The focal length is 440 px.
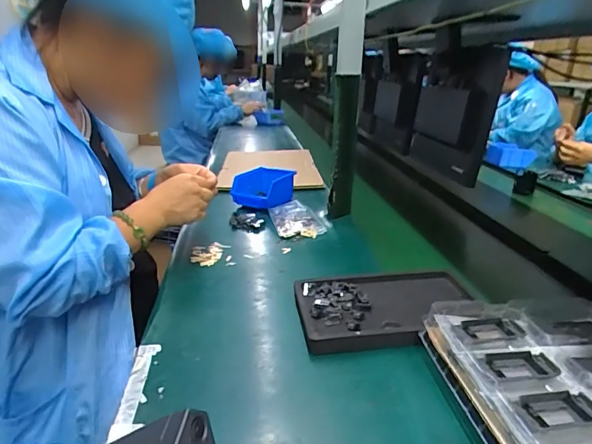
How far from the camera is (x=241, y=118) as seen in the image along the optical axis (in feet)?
7.128

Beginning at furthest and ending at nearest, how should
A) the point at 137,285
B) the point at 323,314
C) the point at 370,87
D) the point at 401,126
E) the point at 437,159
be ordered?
the point at 370,87 → the point at 401,126 → the point at 437,159 → the point at 137,285 → the point at 323,314

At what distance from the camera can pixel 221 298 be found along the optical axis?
65.2 cm

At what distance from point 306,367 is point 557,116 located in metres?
2.265

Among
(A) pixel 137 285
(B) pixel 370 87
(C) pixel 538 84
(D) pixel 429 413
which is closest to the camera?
(D) pixel 429 413

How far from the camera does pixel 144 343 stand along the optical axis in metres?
0.549

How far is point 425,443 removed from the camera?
406mm

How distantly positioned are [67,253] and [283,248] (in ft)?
1.214

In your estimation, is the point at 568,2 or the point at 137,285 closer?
the point at 137,285

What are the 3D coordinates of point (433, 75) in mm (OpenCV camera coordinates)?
(407, -433, 1306)

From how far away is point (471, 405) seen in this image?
0.402m

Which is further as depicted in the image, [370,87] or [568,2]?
[370,87]

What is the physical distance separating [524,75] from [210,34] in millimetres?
1624

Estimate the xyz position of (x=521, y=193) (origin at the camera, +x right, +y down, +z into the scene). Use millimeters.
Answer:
(652, -82, 1282)

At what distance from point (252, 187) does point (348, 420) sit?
68.6 cm

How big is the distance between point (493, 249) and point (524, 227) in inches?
13.92

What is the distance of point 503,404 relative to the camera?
37.8 cm

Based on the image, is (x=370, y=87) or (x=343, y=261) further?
(x=370, y=87)

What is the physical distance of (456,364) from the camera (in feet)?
1.441

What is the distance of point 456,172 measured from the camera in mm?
1147

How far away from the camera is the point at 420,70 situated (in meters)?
1.382

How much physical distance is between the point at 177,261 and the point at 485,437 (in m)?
0.542

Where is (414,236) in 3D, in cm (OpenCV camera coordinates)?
(21.3, 2.7, 79.8)
